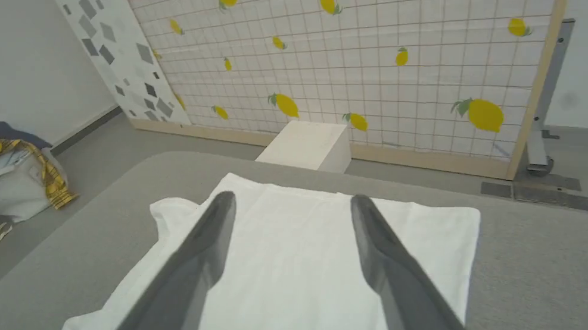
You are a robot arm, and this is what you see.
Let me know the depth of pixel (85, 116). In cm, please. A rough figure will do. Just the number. 179
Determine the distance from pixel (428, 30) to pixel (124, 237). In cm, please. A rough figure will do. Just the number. 73
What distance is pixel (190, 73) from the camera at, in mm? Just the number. 1134
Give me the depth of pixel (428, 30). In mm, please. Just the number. 668
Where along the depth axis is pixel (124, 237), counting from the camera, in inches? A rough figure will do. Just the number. 17
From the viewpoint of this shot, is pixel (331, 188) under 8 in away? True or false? False
